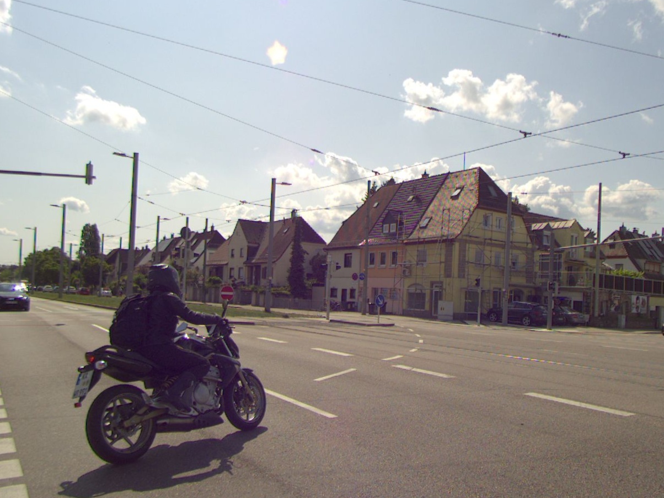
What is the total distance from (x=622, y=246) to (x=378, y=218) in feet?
106

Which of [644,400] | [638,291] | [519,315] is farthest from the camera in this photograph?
[638,291]

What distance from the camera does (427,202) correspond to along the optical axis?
49.3 m

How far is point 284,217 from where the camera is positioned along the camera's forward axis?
73564 mm

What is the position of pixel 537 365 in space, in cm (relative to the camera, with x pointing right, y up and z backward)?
(426, -233, -1113)

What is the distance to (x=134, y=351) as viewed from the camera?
4.39 m

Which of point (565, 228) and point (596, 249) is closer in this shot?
point (565, 228)

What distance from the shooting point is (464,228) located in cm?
4378

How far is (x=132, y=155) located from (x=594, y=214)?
35275mm

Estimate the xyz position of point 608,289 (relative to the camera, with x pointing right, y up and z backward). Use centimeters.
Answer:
(2319, -331, -4553)

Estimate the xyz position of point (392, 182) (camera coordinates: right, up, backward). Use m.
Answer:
(6.30, 6.58, -56.77)

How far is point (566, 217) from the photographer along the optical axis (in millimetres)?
52018

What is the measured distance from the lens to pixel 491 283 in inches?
1793

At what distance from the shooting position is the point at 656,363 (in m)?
12.8

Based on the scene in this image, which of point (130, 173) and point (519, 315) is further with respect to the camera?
point (519, 315)

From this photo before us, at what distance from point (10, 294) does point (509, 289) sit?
37.4 metres

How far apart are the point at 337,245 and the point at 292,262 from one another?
5983mm

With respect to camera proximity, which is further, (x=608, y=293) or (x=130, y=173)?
(x=608, y=293)

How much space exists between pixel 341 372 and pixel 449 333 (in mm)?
11864

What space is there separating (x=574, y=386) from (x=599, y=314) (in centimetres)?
3979

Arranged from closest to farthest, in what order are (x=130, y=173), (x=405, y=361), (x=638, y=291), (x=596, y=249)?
(x=405, y=361), (x=130, y=173), (x=638, y=291), (x=596, y=249)

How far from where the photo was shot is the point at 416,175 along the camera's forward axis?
54106 millimetres

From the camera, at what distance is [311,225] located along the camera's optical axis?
71.1 m
